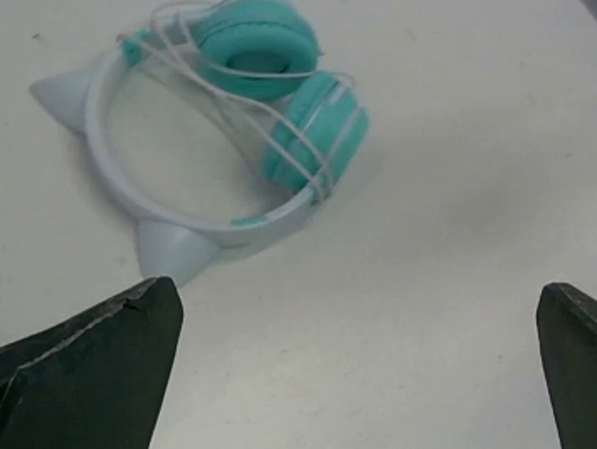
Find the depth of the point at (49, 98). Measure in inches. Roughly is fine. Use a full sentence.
The point at (49, 98) appears at a camera distance of 18 in.
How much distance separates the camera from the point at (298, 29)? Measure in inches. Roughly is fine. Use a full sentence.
The point at (298, 29) sits 19 in from the camera.
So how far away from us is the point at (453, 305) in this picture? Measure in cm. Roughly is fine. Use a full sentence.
The z-distance from the camera to the point at (453, 305) is 49 cm.
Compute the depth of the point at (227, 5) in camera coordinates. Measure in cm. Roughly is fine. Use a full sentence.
Looking through the camera, the point at (227, 5) is about 46 cm away.
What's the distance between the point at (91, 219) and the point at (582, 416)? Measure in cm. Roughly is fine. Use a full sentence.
The 3D distance between the point at (91, 219) and the point at (582, 416) comes to 37 cm.
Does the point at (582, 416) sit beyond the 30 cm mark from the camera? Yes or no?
no
